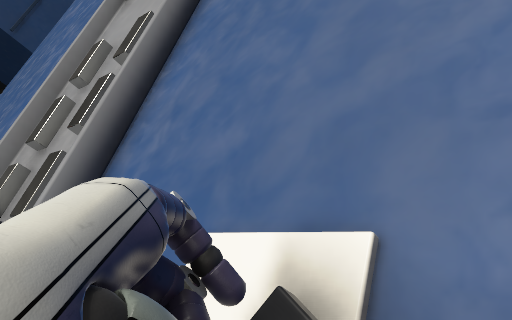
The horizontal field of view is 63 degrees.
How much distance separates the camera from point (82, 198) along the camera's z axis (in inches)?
3.98

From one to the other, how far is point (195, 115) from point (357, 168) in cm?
21.0

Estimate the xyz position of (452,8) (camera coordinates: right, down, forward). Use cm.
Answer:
(12.8, -9.9, 27.1)

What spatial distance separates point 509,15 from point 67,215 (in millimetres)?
256

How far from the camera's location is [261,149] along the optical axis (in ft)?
1.017

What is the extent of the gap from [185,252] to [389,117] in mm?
150

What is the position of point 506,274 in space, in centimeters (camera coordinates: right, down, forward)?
(9.9, 4.5, 16.4)

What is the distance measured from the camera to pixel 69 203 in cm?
9.7

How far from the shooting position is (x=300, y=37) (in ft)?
1.214

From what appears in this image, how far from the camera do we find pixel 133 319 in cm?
7.8

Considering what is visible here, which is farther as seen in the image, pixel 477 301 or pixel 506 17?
pixel 506 17

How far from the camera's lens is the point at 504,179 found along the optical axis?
0.186 metres

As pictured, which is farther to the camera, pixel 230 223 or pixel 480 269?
pixel 230 223

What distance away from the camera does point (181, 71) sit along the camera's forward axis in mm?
498

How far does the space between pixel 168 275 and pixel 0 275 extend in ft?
0.306

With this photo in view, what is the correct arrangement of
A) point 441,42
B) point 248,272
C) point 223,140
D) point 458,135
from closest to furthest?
point 458,135 → point 248,272 → point 441,42 → point 223,140

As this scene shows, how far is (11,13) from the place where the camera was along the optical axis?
271.4 cm

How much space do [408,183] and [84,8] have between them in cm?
134.0

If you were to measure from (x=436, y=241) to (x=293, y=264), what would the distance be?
2.84 inches

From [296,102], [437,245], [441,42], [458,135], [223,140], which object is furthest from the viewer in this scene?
[223,140]

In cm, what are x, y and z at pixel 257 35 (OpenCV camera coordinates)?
(0.2, -12.8, 42.6)

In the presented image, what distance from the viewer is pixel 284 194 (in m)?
0.267

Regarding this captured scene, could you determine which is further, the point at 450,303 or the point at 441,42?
the point at 441,42
